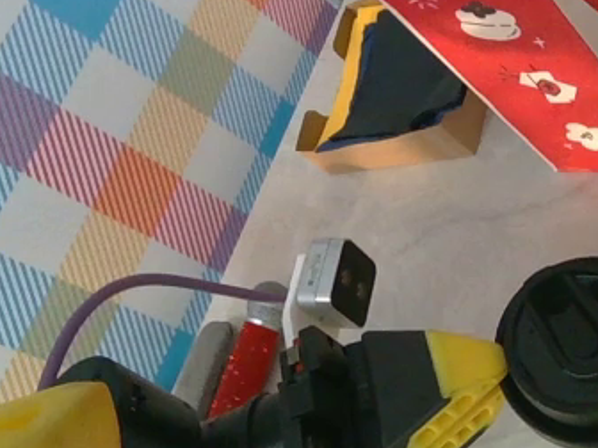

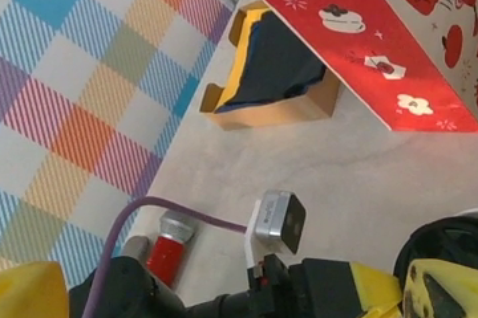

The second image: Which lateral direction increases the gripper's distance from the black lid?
left
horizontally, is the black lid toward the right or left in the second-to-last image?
right
